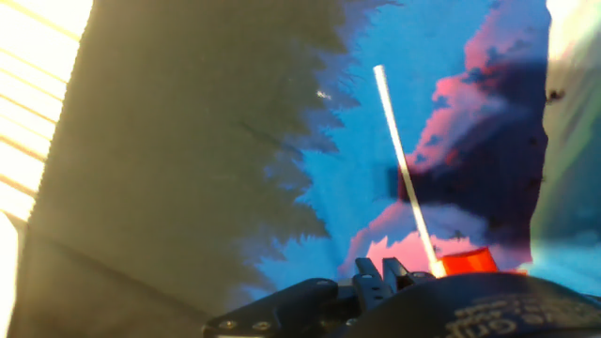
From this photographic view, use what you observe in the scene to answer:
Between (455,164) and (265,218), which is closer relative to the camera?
(455,164)

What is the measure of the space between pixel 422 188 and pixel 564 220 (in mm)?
130

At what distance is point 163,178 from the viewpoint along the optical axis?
0.446 m

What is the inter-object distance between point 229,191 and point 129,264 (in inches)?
5.89

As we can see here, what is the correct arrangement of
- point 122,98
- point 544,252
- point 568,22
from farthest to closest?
1. point 122,98
2. point 544,252
3. point 568,22

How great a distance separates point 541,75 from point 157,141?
0.367 m

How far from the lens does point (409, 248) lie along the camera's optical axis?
41.8cm

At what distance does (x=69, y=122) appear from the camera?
0.450 meters

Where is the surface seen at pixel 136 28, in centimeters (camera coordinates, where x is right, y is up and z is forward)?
(-16.6, 13.9, 41.6)

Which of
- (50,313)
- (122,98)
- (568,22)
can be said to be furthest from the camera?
(50,313)

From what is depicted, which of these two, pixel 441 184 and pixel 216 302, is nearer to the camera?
pixel 441 184

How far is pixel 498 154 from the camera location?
1.273 ft

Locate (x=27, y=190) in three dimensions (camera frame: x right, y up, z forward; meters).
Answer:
(-0.312, -0.022, 0.476)

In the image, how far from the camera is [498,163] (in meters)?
0.389

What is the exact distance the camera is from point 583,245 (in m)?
0.392

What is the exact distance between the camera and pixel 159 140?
17.21 inches

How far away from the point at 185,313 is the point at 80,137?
0.222 m

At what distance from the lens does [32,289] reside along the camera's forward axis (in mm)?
505

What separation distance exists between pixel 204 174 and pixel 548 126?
0.328 meters

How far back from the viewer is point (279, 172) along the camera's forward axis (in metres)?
0.424

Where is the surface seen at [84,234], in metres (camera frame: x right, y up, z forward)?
(-0.248, -0.071, 0.476)

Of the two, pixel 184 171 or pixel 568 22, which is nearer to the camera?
pixel 568 22

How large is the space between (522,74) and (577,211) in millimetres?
135
